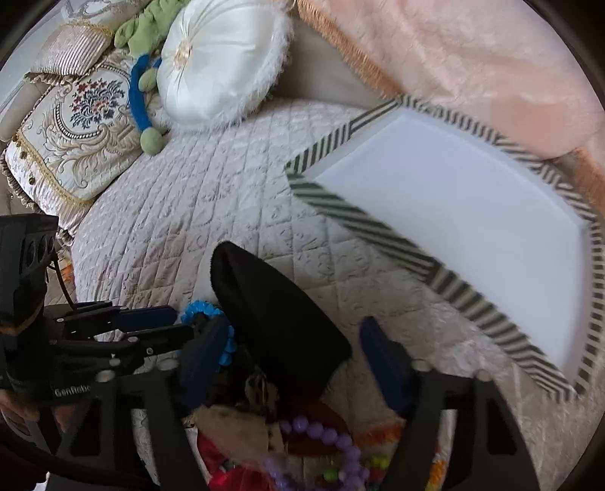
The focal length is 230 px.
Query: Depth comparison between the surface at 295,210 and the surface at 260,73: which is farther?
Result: The farther one is the surface at 260,73.
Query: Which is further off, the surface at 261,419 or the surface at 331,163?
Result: It's the surface at 331,163.
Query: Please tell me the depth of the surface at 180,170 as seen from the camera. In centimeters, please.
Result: About 33.4 centimeters from the camera.
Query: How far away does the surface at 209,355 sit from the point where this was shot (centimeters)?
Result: The depth is 8.3 centimeters.
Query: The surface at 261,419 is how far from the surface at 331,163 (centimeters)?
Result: Roughly 23.0 centimeters.
